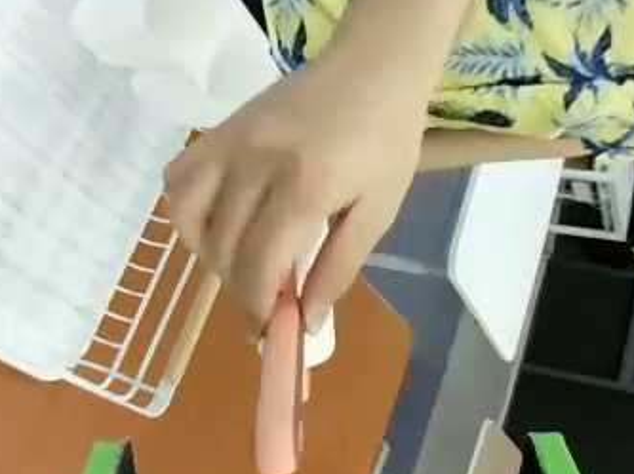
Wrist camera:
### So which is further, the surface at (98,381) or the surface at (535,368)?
surface at (535,368)

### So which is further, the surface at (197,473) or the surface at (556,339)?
surface at (556,339)

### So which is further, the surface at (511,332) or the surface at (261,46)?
surface at (511,332)

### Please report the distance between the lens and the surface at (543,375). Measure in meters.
5.08

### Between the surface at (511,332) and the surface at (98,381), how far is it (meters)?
1.22

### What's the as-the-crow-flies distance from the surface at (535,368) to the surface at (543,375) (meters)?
0.09

